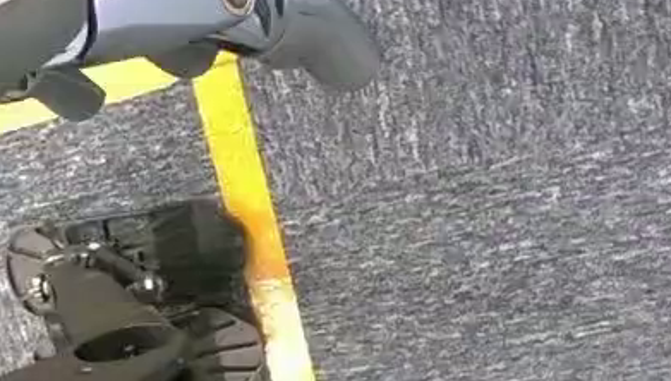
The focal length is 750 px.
**Question:** does the point at (517,297) exceed 10 inches in distance from the camera
Yes or no?
**Answer:** yes

**Question:** Camera distance of the point at (90,174)?
**Answer:** 22.0 inches

**Question:** Tell me the distance between the camera and the point at (455,337).
**Answer:** 24.2 inches

**Question:** dist the point at (235,266) to the point at (455,337)?
**Answer:** 7.3 inches

**Question:** Estimate the distance between the camera and the point at (632,328).
**Answer:** 24.8 inches

